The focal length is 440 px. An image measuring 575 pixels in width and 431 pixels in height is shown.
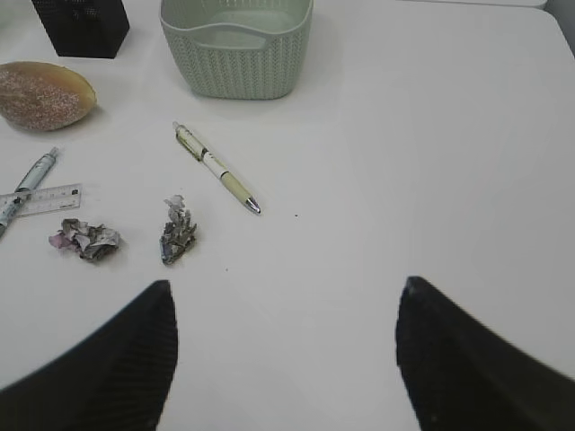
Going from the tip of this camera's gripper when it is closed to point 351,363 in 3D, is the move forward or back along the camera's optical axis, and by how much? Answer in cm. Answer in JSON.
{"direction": "forward", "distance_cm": 19.9}

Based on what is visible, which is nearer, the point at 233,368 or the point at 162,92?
the point at 233,368

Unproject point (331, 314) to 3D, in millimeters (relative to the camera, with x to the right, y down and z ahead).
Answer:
(32, 90, 342)

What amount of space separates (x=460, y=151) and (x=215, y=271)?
270 millimetres

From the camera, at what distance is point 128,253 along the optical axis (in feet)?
1.223

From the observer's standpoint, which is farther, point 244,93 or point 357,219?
point 244,93

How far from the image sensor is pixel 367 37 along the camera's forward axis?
1.845 feet

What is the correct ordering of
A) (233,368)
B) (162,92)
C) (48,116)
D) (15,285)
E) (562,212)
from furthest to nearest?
(162,92)
(48,116)
(562,212)
(15,285)
(233,368)

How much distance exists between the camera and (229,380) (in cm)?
31.2

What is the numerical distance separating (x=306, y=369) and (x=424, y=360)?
23.4 cm

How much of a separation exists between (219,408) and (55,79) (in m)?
0.338

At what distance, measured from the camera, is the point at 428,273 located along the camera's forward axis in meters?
0.363

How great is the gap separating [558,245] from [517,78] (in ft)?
0.736

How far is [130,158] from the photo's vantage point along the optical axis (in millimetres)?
437

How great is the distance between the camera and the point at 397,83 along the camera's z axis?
0.508 m

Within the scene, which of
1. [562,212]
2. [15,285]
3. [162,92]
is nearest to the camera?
[15,285]

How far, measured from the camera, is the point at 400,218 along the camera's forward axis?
1.299 ft

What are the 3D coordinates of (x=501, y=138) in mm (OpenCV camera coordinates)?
(218, -62, 455)

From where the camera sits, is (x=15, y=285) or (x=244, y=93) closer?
(x=15, y=285)

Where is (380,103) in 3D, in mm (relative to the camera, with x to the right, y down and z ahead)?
(100, -105, 488)

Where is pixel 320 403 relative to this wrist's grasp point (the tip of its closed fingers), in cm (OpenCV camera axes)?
(2.2, 11.5, 18.3)

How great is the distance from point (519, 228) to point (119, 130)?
39.8 cm

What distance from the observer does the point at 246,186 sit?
1.371 feet

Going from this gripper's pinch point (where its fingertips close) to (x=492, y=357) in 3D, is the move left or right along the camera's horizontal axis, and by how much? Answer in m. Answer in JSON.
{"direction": "right", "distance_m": 0.037}

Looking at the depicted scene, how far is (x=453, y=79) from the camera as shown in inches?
20.16

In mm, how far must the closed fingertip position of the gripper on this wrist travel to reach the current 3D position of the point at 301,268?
247

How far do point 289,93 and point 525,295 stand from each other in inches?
12.08
